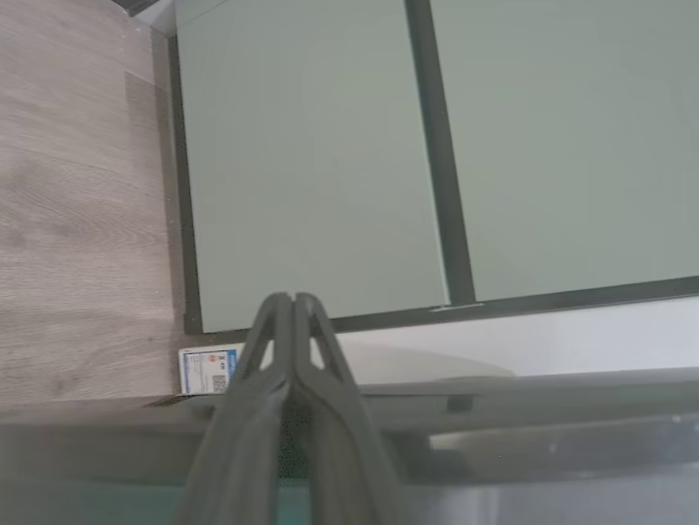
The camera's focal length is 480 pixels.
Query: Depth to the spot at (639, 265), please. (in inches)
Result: 17.8 in
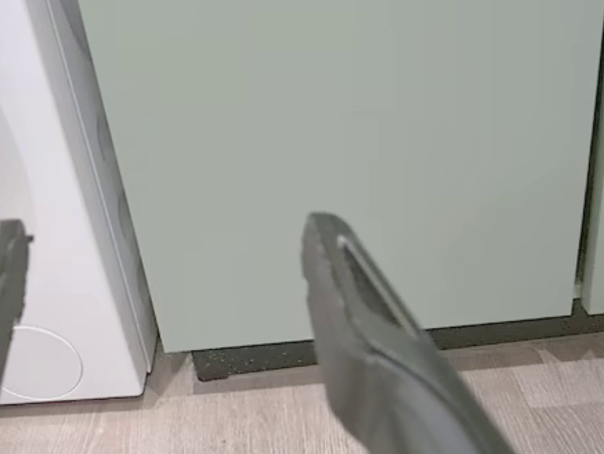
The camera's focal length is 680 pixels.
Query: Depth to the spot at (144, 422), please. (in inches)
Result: 30.1 in
